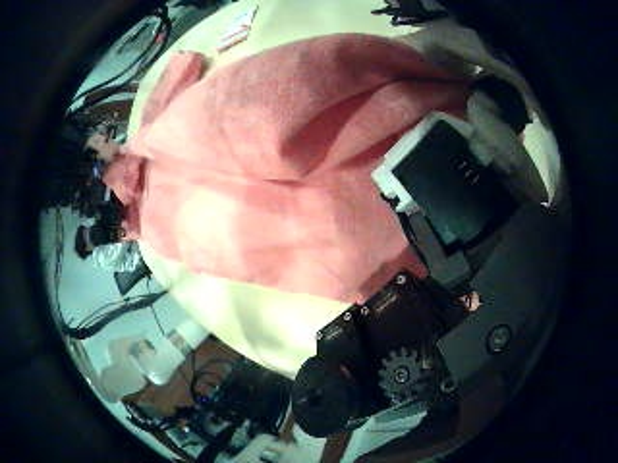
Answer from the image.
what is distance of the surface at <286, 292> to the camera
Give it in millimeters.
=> It's 134 mm away.
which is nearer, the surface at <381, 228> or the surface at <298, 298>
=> The surface at <381, 228> is nearer.
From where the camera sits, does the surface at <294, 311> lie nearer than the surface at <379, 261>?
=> no
